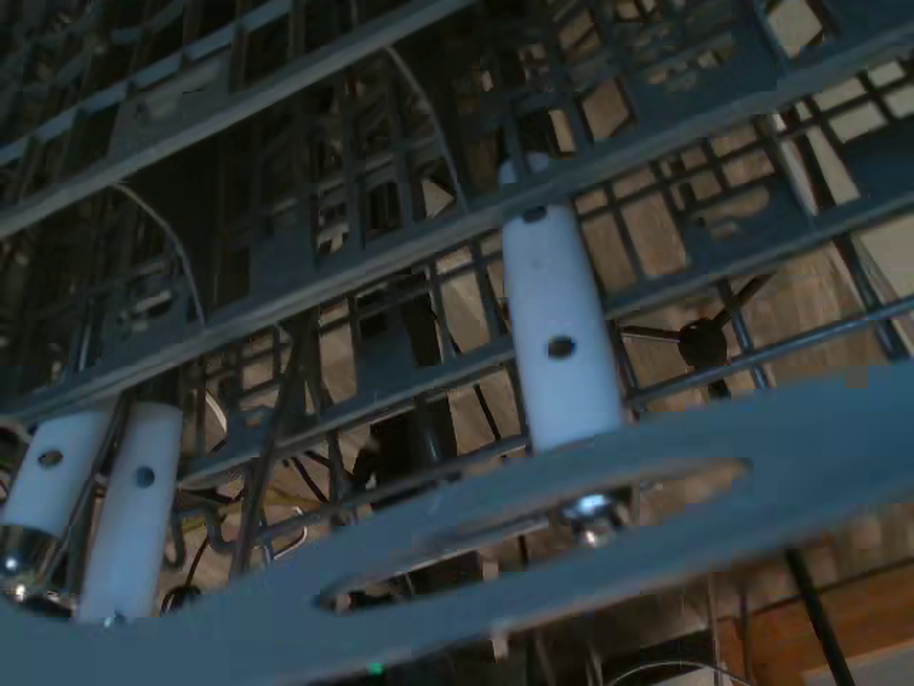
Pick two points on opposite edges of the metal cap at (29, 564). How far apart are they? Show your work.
Actual size ≈ 1.4 cm
Opposite edges: (29, 528), (29, 595)
Size in pixels = 595 - 528 = 67 px
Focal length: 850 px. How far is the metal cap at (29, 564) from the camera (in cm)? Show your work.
Depth = focal length * actual size / size in pixels = 850 * 1.4 / 67 = 17.8 cm
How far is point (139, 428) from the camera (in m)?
0.210
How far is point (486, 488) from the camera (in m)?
0.117
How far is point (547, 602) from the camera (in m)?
0.107
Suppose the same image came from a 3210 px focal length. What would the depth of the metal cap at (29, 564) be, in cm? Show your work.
Depth = focal length * actual size / size in pixels = 3210 * 1.4 / 67 = 67.1 cm
